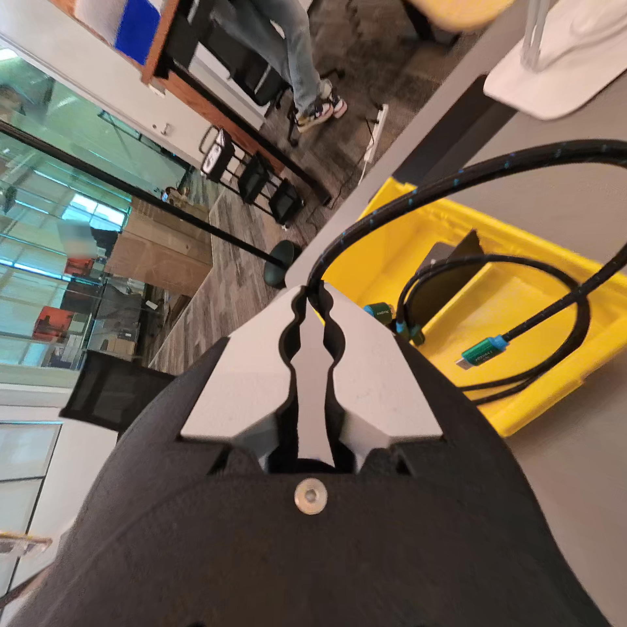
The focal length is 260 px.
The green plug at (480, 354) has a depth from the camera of 206 mm.
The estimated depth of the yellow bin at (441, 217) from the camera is 328 mm.
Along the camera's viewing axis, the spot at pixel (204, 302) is 3107 mm out.
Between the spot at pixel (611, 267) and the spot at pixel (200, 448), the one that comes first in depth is the spot at pixel (200, 448).
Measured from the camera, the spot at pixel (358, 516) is 47 mm away.
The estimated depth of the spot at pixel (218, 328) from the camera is 2634 mm.
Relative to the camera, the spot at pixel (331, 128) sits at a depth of 2118 mm.
